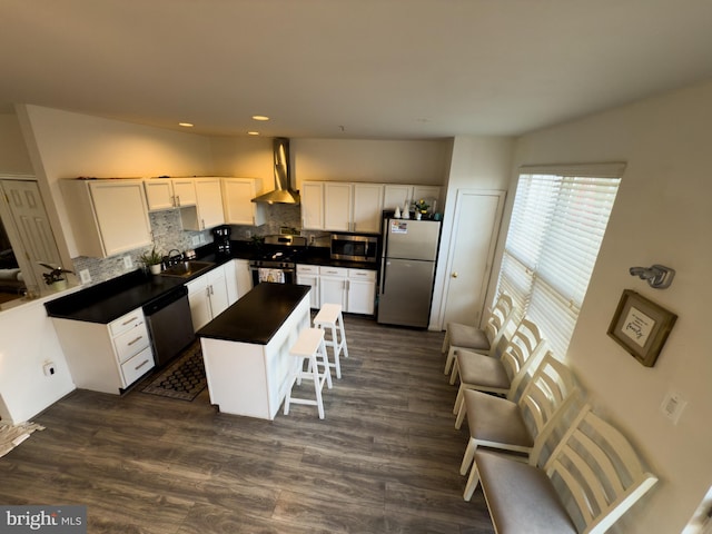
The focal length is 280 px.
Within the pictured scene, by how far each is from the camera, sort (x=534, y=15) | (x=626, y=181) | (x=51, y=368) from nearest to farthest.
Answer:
(x=534, y=15) < (x=626, y=181) < (x=51, y=368)

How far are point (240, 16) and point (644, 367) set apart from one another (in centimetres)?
217

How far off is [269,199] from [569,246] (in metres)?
3.62

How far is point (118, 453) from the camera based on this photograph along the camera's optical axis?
2.14 m

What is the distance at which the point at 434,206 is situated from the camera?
13.1 feet

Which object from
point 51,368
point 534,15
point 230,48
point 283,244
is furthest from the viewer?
point 283,244

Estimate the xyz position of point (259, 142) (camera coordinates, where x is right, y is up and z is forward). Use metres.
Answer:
(-1.48, 1.91, 4.34)

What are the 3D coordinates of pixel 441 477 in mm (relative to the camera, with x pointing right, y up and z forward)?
(627, -1553, 2076)

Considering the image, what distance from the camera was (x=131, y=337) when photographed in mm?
2686

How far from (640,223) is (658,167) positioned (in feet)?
0.89

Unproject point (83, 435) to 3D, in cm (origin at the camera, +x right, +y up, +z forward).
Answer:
(-219, -136, 227)

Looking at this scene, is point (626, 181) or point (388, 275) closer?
point (626, 181)

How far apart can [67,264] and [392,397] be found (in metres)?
3.39

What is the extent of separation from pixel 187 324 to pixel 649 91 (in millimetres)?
4233

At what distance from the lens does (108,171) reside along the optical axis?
296cm

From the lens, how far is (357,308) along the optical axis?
14.1 ft

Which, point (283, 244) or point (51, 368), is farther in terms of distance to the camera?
point (283, 244)

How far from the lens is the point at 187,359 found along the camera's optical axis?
3.20 m

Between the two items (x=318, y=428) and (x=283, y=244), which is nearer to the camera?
(x=318, y=428)

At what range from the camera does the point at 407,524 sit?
1791 mm

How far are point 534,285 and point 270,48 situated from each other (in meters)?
2.62

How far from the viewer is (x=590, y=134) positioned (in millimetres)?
1922

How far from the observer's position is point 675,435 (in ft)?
3.80
